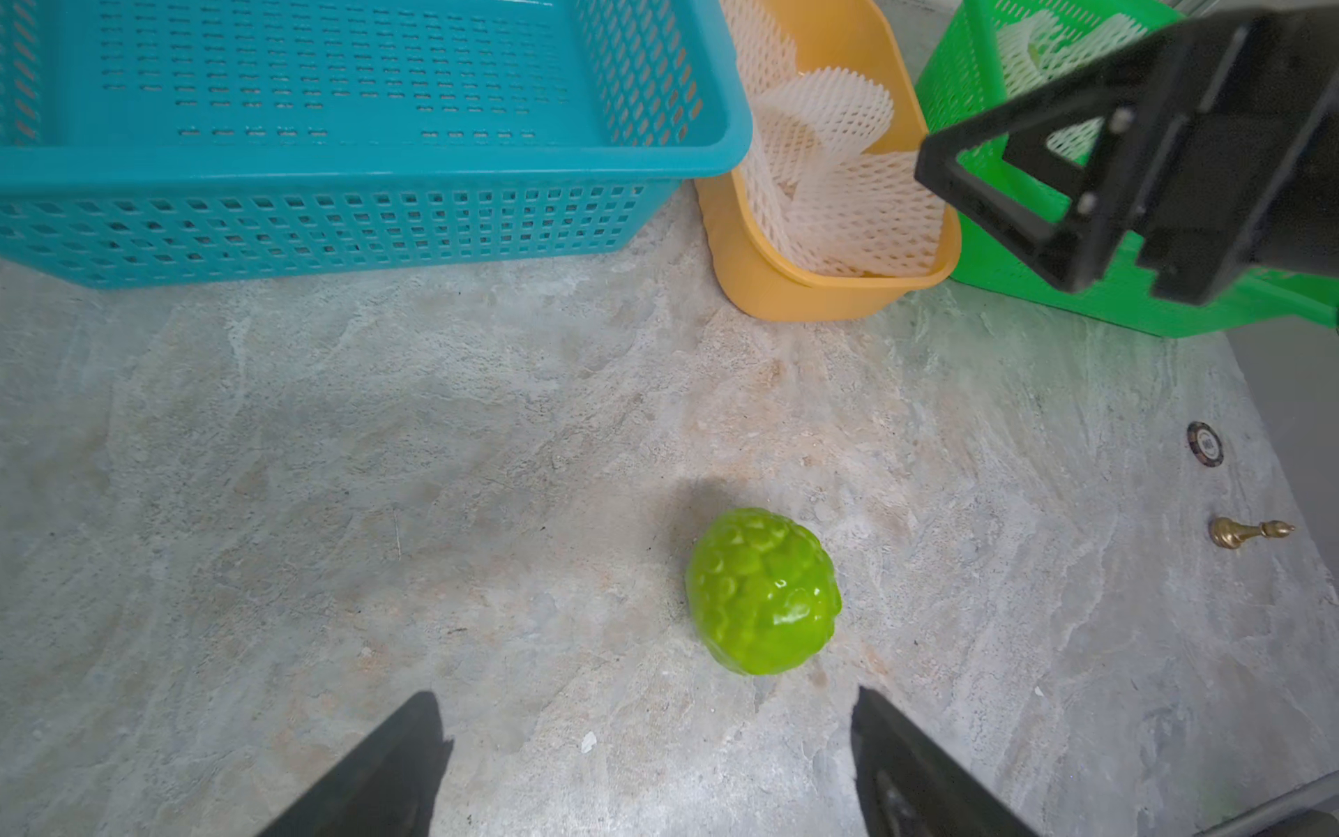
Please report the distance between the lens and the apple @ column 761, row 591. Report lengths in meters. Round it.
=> 0.21m.
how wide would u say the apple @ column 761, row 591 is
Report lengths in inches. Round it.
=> 3in.
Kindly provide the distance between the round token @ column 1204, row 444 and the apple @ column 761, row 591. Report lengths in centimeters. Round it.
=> 50cm.
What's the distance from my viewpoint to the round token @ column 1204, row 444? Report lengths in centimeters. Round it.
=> 42cm.
